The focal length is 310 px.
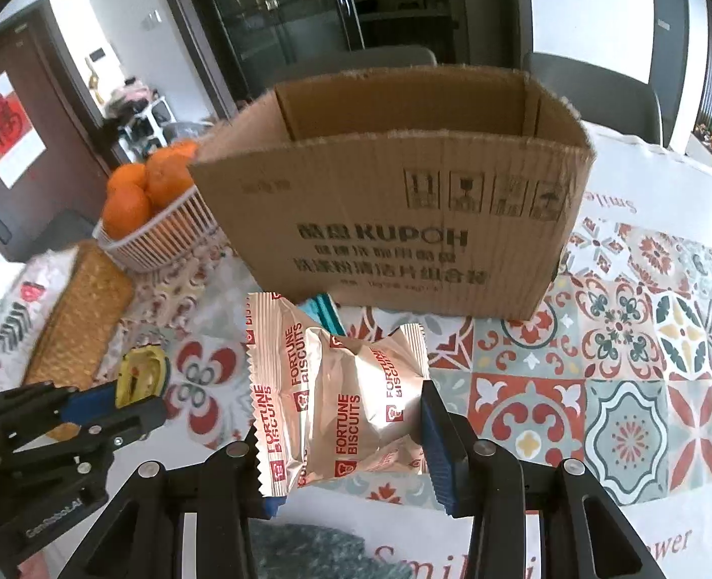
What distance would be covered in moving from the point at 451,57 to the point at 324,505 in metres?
1.751

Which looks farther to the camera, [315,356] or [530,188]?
[530,188]

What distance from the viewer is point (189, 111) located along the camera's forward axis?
1.395 metres

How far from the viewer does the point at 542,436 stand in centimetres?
16.9

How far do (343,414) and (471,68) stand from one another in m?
0.262

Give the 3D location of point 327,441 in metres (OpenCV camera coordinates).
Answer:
(-0.009, 0.048, 0.090)

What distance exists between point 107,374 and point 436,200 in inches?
15.72

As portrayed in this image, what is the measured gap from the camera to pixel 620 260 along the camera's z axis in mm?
232

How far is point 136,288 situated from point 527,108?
1.637 feet

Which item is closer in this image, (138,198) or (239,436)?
(239,436)

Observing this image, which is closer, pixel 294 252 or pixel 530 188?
pixel 530 188

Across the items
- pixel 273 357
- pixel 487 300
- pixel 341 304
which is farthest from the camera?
pixel 341 304

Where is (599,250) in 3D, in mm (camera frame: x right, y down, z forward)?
(248, -44, 244)

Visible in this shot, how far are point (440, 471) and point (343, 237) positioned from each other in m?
0.145

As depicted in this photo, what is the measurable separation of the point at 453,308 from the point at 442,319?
0.018 metres

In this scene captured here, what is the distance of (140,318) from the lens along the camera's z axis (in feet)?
1.056

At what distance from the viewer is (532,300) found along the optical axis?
19.3cm

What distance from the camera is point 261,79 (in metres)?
1.327

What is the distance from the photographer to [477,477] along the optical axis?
6.5 cm

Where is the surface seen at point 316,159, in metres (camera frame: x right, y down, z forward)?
(-0.020, -0.065, 0.145)

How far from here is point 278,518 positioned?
0.171 m

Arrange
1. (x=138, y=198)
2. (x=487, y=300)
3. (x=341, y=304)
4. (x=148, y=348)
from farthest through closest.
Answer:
(x=138, y=198)
(x=341, y=304)
(x=487, y=300)
(x=148, y=348)

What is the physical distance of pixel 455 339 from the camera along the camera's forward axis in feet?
0.749
